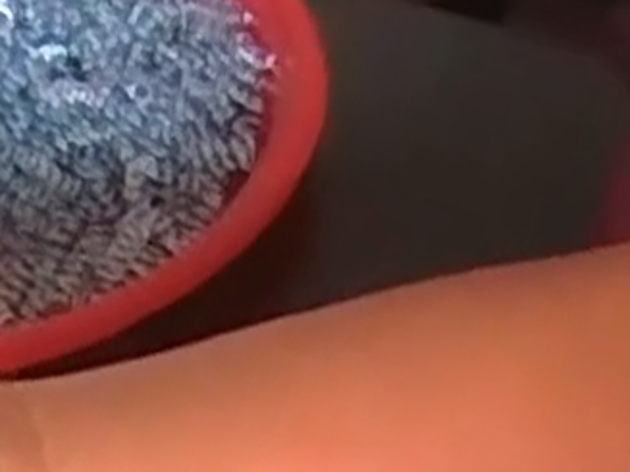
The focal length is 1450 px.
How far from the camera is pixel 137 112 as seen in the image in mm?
417

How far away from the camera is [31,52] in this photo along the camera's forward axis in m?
0.41

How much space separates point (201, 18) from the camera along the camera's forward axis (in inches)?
18.03

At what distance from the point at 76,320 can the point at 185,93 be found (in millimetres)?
99

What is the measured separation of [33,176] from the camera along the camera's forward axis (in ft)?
1.30

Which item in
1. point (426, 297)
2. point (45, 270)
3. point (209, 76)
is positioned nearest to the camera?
point (426, 297)

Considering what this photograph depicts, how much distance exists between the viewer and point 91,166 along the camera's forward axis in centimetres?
40.7

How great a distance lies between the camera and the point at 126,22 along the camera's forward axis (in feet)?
1.42

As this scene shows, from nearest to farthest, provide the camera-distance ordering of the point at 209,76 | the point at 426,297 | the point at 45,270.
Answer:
the point at 426,297, the point at 45,270, the point at 209,76

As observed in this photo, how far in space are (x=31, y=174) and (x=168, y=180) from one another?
4.0 cm

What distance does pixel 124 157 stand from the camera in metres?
0.41

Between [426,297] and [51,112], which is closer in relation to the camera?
[426,297]

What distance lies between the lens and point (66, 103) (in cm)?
40.6

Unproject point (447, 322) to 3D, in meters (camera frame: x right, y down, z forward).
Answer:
(0.027, 0.018, 0.301)

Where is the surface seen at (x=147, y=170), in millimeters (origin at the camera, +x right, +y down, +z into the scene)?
(-48, -19, 411)

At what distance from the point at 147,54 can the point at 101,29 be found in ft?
0.06

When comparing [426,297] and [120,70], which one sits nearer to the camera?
[426,297]

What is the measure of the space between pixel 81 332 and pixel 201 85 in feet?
0.36

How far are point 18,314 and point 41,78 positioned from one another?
0.07 m

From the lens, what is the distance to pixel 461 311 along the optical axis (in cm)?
30.5

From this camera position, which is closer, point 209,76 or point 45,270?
point 45,270

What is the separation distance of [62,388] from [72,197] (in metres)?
0.13

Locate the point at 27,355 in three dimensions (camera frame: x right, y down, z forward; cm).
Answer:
(-7.0, 2.9, 35.0)
